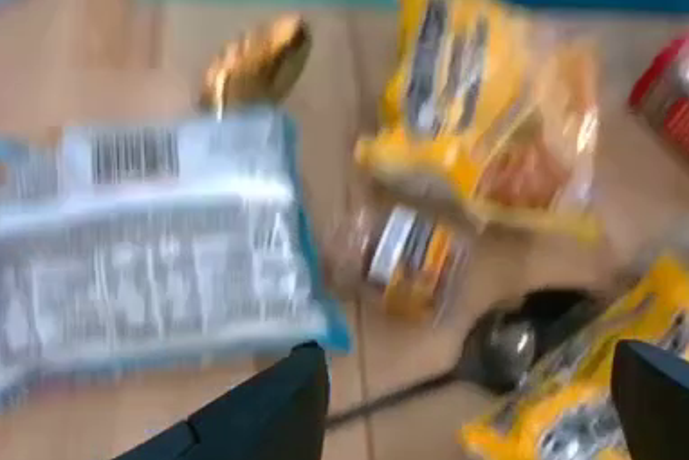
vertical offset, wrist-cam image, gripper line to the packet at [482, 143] Up 19 millimeters
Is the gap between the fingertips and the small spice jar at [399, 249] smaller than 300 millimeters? Yep
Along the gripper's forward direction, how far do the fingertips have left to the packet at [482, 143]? 169 millimeters
